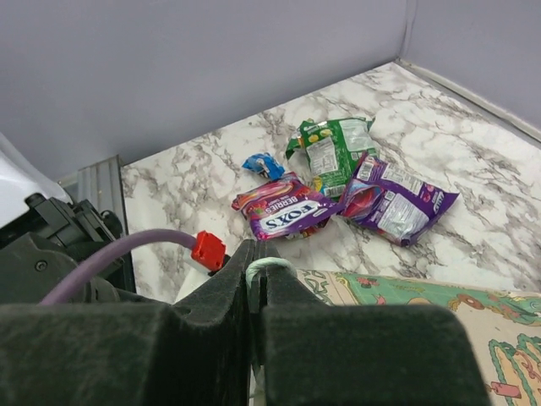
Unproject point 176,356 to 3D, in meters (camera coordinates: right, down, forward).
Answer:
(-0.009, 0.015, 0.032)

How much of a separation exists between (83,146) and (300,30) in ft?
1.759

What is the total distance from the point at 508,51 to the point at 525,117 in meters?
0.123

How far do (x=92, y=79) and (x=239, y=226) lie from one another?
0.408 meters

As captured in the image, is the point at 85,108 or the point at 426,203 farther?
the point at 85,108

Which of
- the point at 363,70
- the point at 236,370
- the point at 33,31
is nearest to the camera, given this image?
the point at 236,370

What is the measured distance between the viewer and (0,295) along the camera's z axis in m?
0.168

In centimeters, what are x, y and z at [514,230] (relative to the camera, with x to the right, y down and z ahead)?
(34.4, 3.7, 46.7)

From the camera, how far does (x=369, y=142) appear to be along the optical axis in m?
0.559

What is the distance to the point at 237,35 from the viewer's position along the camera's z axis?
67.5cm

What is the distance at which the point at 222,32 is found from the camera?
662 millimetres

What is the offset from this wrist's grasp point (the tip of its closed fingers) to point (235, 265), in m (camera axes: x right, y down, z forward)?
(-0.005, 0.001, -0.041)

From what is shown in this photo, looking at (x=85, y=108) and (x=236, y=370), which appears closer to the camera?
(x=236, y=370)

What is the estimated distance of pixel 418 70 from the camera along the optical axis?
2.585 feet

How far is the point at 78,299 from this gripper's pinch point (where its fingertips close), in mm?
98

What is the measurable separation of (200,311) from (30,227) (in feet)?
0.778

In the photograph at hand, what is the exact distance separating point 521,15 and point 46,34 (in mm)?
800

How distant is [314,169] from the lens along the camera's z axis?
561 mm

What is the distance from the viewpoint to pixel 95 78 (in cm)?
63.5

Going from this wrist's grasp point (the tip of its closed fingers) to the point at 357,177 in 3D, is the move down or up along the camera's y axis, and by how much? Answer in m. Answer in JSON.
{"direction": "up", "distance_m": 0.061}

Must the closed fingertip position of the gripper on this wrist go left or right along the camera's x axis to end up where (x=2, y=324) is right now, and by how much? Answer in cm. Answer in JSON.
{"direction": "left", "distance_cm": 2.0}

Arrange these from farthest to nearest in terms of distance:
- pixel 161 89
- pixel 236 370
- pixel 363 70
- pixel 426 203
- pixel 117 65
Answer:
pixel 363 70, pixel 161 89, pixel 117 65, pixel 426 203, pixel 236 370

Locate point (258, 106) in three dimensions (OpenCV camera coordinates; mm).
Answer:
(-33, -235, 803)

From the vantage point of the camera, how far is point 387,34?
2.627 feet

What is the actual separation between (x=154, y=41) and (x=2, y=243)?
52.3cm

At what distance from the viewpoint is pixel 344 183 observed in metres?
0.538

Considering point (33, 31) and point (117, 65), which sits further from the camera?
point (117, 65)
